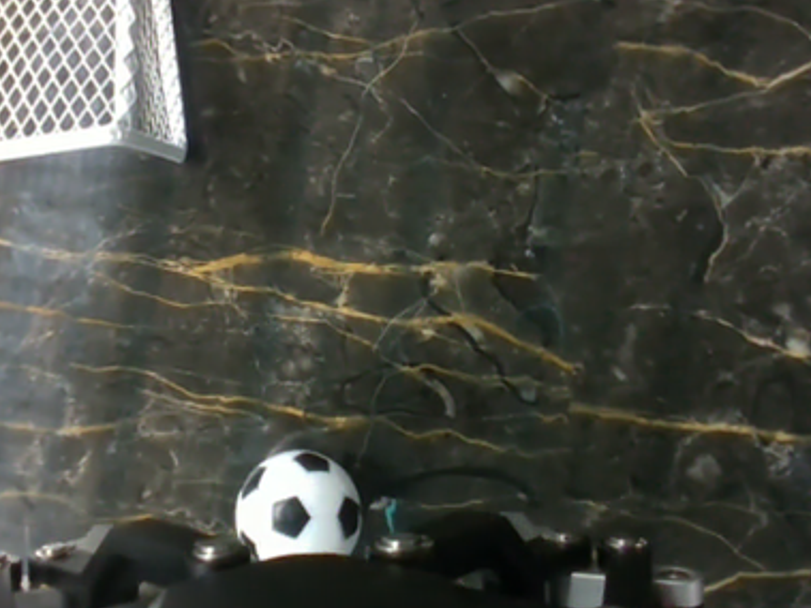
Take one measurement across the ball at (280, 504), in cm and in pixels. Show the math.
Physical span: about 3.3 cm
Edge pixels: (237, 508), (358, 499)
Span in the image = sqrt((358 - 237)^2 + (508 - 499)^2) = 121 px
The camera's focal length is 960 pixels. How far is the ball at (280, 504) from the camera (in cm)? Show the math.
Depth = focal length * physical span / span in the image = 960 * 3.3 / 121 = 26.2 cm
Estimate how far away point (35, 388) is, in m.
0.302
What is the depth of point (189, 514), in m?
0.296
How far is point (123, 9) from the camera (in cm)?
25.8
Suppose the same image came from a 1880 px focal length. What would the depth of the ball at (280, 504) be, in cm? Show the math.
Depth = focal length * physical span / span in the image = 1880 * 3.3 / 121 = 51.3 cm
